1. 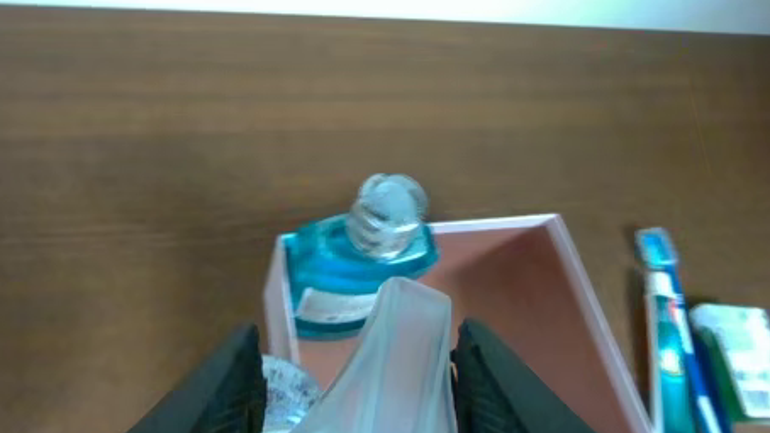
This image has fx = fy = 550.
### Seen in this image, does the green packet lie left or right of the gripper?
right

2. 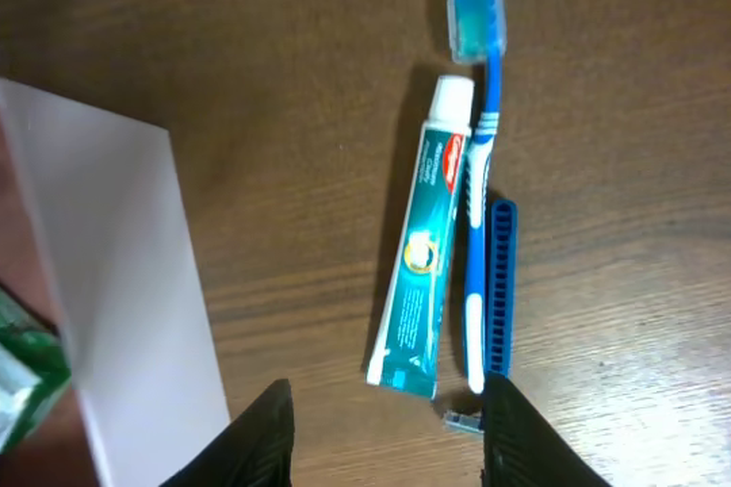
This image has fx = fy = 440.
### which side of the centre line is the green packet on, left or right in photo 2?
left

